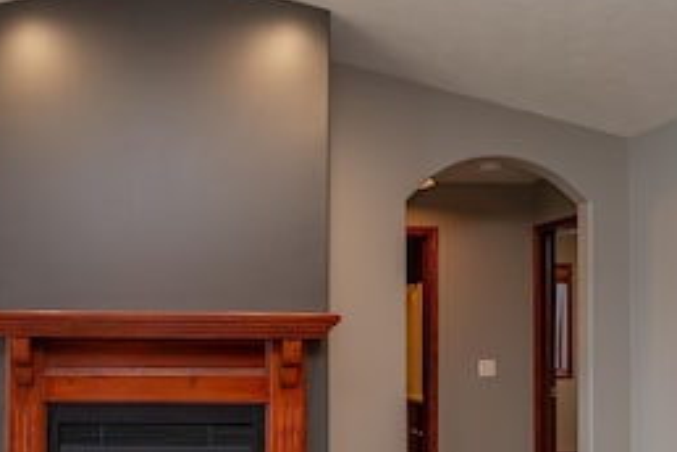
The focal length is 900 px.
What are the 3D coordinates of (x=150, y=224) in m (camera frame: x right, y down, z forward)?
(-0.86, -0.01, 4.09)

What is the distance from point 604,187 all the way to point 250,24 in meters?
2.26

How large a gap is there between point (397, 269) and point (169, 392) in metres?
1.53

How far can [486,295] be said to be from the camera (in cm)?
676

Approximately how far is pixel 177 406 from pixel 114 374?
331mm

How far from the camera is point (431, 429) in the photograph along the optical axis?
21.2 feet

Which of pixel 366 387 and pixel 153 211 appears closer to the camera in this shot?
pixel 153 211

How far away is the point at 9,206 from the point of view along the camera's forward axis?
155 inches

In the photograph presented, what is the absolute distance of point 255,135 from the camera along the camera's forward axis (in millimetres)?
4286

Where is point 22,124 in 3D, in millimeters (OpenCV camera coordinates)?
(-1454, -476, 4028)

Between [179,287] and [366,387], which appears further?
[366,387]

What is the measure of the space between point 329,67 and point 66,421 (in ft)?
7.31

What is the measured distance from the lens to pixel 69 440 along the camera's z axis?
13.0 feet

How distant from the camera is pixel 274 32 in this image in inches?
173

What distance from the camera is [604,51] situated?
14.6 feet

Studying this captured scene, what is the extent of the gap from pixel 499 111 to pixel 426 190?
62.8 inches

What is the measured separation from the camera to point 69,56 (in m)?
4.14

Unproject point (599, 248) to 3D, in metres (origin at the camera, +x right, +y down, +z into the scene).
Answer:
(1.38, 0.14, 5.38)

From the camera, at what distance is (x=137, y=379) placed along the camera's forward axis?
4037mm

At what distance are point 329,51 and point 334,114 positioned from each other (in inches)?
18.2
